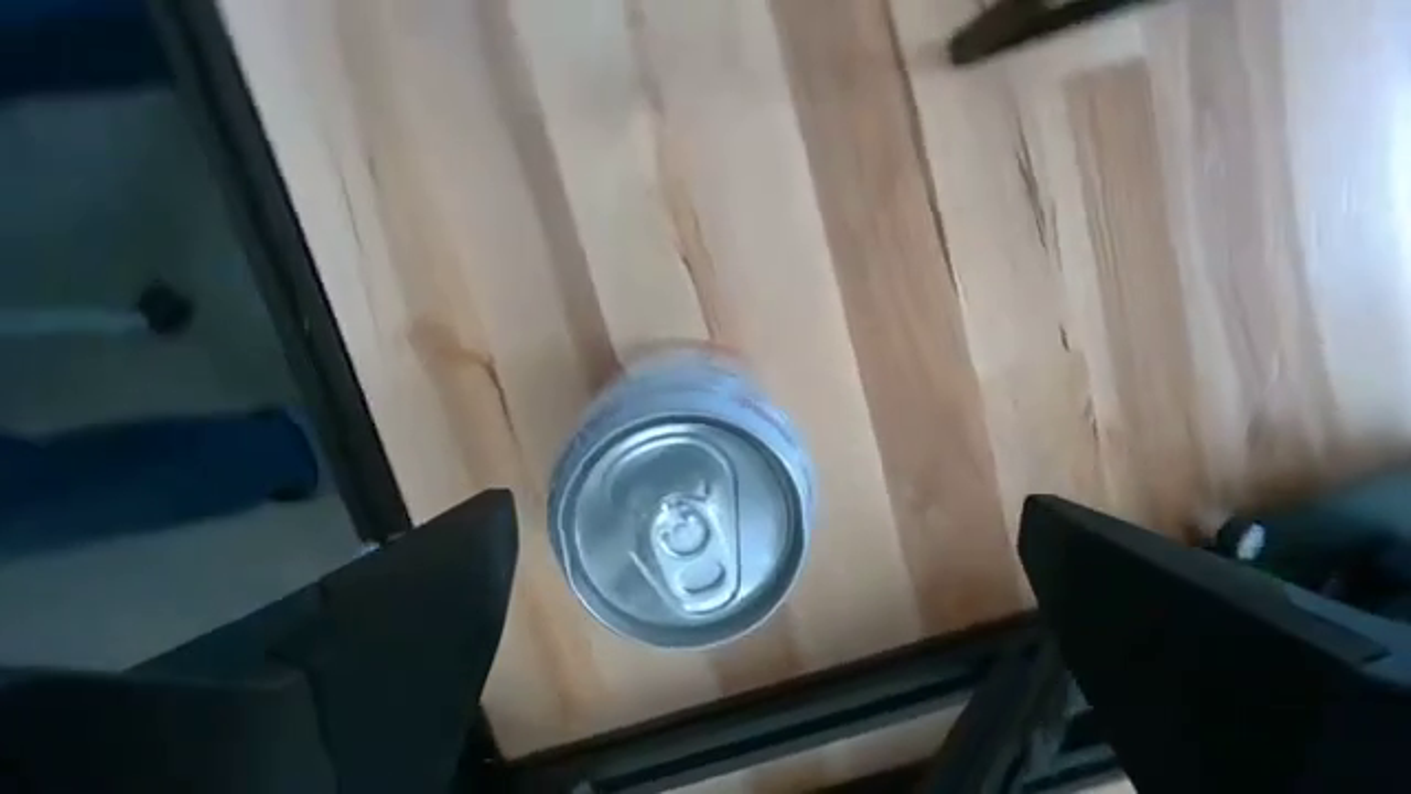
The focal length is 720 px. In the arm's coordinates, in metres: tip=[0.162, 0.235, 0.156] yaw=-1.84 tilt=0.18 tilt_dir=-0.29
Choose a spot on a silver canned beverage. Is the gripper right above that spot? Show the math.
Silver canned beverage: at (684, 473)
Going straight down, the gripper lands at: (767, 445)
Offset right in the image ≈ -0.017 m
Offset up in the image ≈ -0.006 m
Image right, in the arm's axes = (cos(yaw), sin(yaw)) = (cos(-1.84), sin(-1.84)) = (-0.266, -0.964)
Image up, in the arm's axes = (-sin(yaw), cos(yaw)) = (0.964, -0.266)
Move = offset right * image right + offset up * image up = -0.017 * (-0.266, -0.964) + (-0.006) * (0.964, -0.266) = (-0.001, 0.018) m
Target = tip + move = (0.162, 0.235) + (-0.001, 0.018) = (0.161, 0.253) m
Length of the move = sqrt((-0.001)^2 + 0.018^2) = 0.018 m
Lined up (within 0.02 m)? 0.018 < 0.02, so yes
